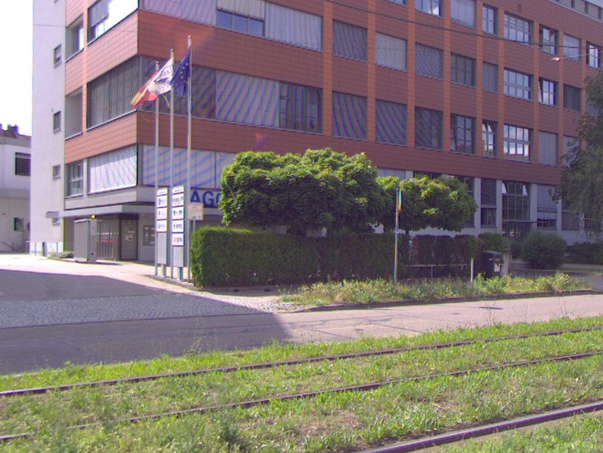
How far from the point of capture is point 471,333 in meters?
8.83

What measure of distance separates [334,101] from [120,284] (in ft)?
78.8

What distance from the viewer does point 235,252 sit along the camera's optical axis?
60.0 ft

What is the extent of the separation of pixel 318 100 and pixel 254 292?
940 inches

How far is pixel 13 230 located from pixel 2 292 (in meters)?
51.7

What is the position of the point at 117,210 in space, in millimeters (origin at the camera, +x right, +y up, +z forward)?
(-9285, 758, 32755)

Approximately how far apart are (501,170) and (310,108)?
18.6m

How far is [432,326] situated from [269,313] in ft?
13.6

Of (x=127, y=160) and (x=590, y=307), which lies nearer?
(x=590, y=307)

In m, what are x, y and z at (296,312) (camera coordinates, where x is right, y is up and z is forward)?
(-0.08, -1.71, 13.22)

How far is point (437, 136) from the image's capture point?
147 feet

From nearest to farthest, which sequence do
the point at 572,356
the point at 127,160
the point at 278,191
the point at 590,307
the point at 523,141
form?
the point at 572,356 → the point at 590,307 → the point at 278,191 → the point at 127,160 → the point at 523,141

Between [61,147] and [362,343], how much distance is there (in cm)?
3709

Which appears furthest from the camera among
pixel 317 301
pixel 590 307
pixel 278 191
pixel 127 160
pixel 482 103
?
pixel 482 103

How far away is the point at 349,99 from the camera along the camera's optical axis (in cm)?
3989

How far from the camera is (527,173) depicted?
5075 centimetres

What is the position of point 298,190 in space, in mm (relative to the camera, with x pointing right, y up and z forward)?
(-87, 1010, 18617)

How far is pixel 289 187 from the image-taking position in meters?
18.6

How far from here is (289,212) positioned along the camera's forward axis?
18.9 m

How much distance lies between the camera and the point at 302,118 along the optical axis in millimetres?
37824

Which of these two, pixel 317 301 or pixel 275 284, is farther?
pixel 275 284

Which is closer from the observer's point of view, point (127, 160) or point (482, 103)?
point (127, 160)

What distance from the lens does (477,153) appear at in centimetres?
4701
